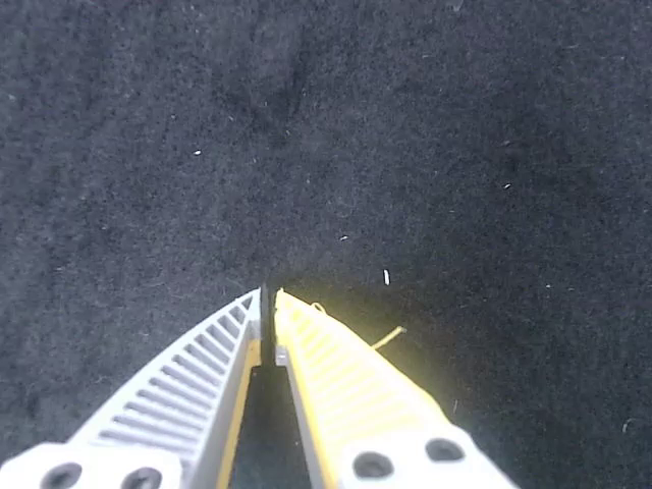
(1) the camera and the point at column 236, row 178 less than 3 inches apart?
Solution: no
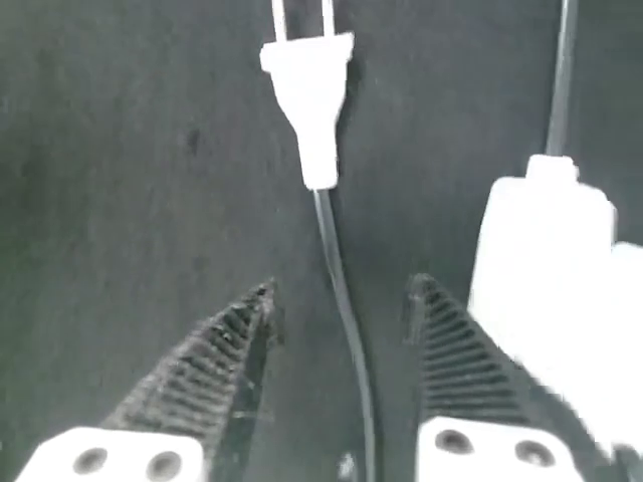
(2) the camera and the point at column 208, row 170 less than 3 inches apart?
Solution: no
